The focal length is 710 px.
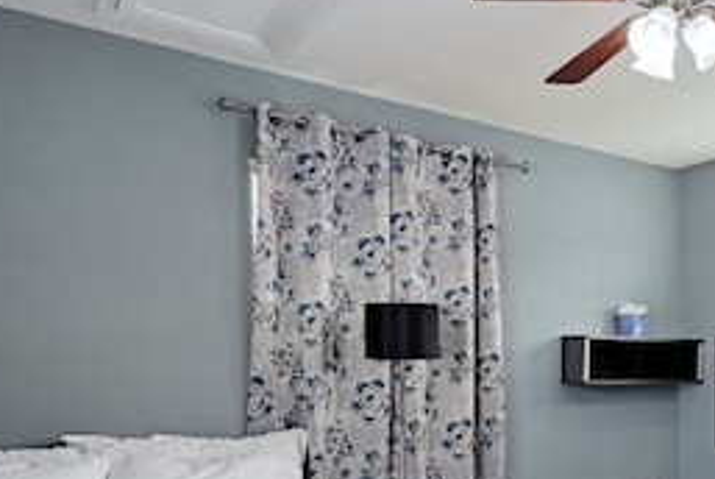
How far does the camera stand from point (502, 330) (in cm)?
369

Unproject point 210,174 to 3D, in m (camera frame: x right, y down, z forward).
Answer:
(-0.57, -0.24, 3.23)

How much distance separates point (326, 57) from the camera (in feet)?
10.4

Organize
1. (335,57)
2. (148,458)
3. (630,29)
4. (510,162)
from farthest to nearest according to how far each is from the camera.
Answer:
(510,162)
(335,57)
(148,458)
(630,29)

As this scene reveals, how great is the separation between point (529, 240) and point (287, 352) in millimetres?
1507

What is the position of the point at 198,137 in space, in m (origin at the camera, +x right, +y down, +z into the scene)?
(-0.61, -0.38, 3.25)

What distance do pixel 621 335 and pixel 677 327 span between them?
56cm

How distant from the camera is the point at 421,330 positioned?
9.86 feet

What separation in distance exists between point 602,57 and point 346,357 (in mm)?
1719

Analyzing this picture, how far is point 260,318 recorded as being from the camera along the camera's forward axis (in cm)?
313

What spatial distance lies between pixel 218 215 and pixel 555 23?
1.56 metres

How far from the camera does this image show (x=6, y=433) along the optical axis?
9.09ft

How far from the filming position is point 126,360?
9.78ft

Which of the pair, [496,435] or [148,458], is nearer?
[148,458]

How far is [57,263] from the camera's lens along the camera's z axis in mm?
2951

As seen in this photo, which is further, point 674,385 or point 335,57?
point 674,385

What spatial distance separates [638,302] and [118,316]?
2859 mm

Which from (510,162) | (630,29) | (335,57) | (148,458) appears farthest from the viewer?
(510,162)

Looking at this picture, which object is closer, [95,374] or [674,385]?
[95,374]

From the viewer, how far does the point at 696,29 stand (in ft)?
6.37

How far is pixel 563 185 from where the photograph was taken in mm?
4022

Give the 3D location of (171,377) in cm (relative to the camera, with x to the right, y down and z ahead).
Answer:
(-72, 58, 303)

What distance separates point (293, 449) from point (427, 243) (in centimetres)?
125
